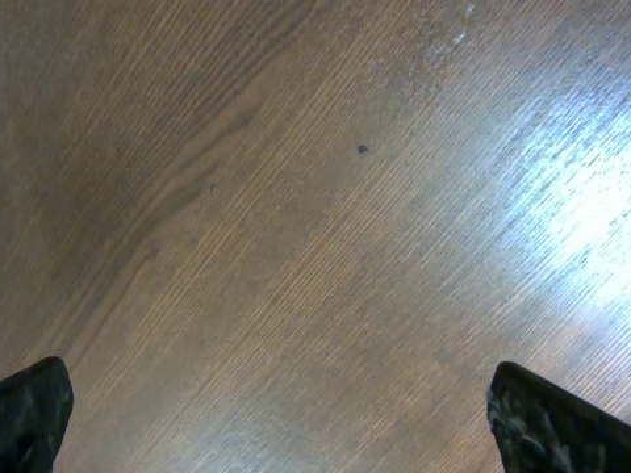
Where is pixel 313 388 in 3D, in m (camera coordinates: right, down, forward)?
(-0.002, 0.095, 0.268)

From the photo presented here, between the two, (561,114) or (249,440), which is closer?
(561,114)

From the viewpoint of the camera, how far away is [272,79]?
0.738 ft

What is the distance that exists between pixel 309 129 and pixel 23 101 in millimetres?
159

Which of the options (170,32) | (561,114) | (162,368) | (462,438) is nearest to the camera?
(170,32)

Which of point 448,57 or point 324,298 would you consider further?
point 324,298

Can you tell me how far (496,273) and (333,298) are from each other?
95 mm

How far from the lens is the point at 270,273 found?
0.818 feet

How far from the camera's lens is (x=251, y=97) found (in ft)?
0.742

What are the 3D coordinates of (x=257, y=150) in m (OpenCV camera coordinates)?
(-0.033, -0.047, 0.233)

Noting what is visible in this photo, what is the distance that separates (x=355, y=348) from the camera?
10.36 inches

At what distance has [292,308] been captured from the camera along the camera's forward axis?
25.5 cm

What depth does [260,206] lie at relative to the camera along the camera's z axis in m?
0.240

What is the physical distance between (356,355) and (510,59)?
18.5 centimetres

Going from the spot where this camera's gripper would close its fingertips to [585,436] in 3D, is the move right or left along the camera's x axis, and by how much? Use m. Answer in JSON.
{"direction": "right", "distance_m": 0.051}

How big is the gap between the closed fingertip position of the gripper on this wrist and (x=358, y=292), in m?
0.164

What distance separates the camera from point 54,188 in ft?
0.758

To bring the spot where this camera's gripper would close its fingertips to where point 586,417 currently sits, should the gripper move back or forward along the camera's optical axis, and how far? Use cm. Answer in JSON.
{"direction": "back", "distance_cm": 2.2}

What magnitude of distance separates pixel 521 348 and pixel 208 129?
0.226m

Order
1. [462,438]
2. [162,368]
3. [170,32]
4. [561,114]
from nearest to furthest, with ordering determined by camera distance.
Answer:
1. [170,32]
2. [561,114]
3. [162,368]
4. [462,438]

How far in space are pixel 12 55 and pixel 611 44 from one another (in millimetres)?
315

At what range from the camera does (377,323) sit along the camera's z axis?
26.0 cm

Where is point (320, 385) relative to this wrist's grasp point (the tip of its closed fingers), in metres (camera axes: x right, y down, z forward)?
(0.011, 0.059, 0.173)

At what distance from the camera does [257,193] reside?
0.238m

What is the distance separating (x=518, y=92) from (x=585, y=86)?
35 millimetres

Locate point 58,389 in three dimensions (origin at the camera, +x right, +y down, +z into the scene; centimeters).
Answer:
(-5.5, 3.3, 8.6)

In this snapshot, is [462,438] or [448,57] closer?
[448,57]
